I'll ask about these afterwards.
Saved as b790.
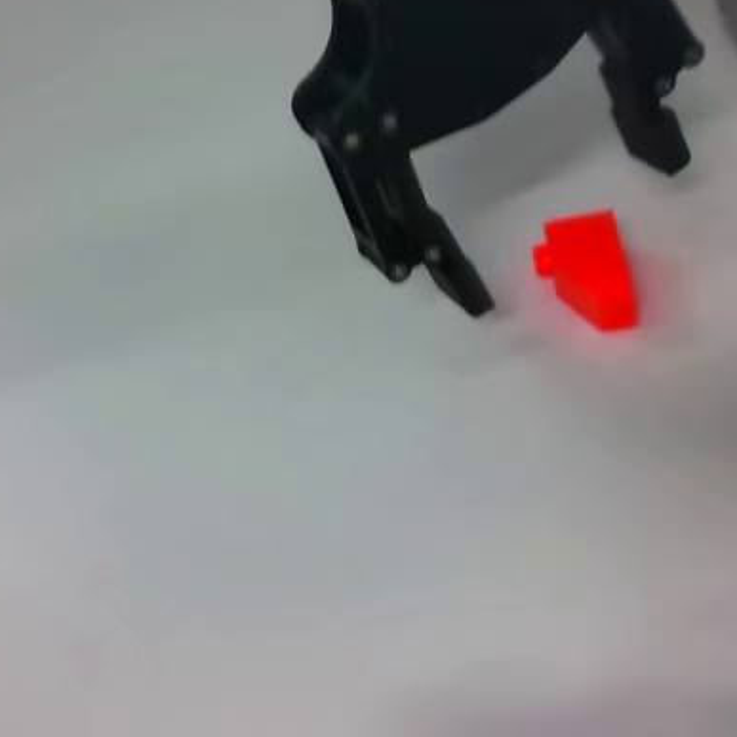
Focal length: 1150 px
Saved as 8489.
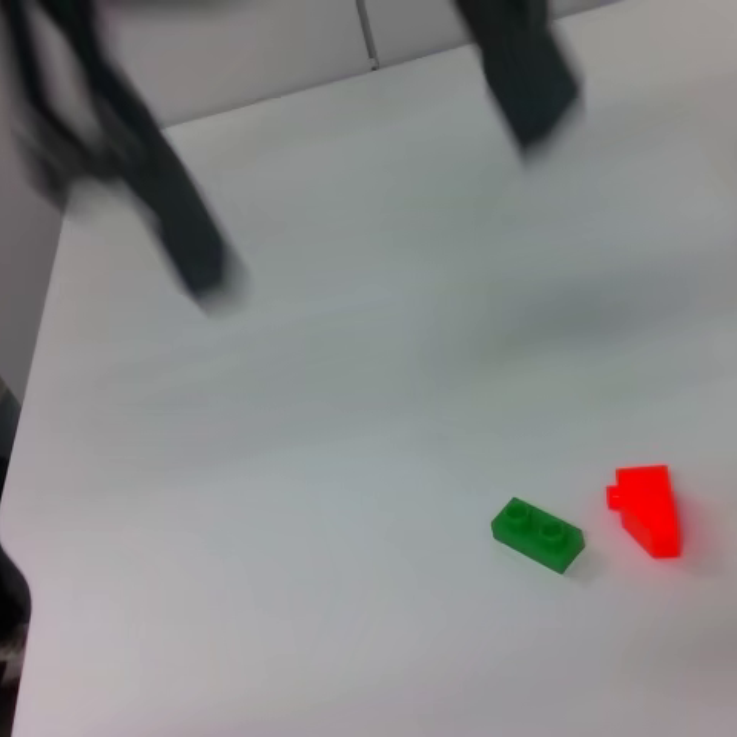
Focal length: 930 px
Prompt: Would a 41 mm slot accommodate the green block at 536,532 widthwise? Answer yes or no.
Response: yes

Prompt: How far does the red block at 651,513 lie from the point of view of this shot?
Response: 330 mm

